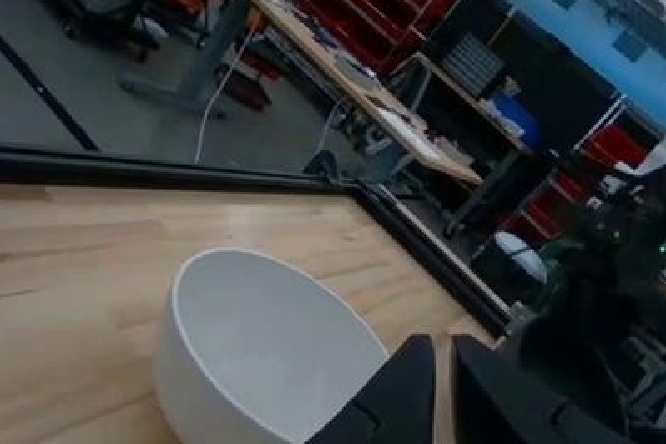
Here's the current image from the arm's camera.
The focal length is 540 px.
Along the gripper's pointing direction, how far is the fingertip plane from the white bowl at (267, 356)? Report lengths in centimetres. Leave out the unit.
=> 21.1
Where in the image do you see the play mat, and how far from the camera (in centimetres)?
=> Not in frame
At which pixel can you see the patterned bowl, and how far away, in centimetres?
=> No patterned bowl in view
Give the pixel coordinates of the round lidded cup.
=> Not in view
